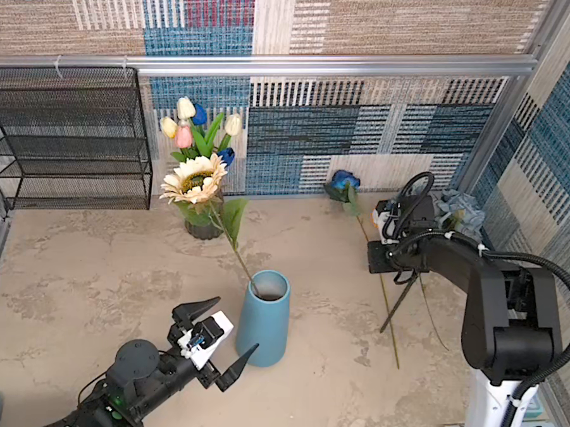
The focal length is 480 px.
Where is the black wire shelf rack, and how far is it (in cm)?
(49, 138), 113.0 cm
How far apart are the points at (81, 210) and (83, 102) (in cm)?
28.7
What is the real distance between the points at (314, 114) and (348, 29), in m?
0.203
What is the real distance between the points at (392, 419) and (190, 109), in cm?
69.9
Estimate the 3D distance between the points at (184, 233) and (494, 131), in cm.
75.9
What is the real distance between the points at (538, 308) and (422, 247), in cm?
22.8
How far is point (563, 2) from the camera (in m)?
0.882
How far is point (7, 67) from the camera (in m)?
0.939
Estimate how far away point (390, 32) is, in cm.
95.3
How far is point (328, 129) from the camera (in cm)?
114.3
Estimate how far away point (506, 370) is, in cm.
58.6
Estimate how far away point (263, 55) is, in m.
0.981
